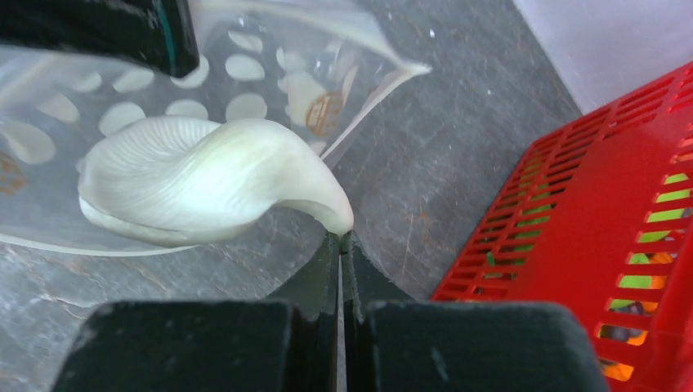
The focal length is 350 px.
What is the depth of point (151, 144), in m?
0.112
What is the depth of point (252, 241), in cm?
30.7
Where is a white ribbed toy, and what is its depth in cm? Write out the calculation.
Position in the image: (204, 175)
Edges: (79, 188), (329, 169)
Span in pixels = sqrt((329 - 79)**2 + (188 - 169)**2) = 251 px
Real span ~ 7.3 cm
Depth = focal length * real span / span in pixels = 350 * 7.3 / 251 = 10.2 cm
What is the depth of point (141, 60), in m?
0.128
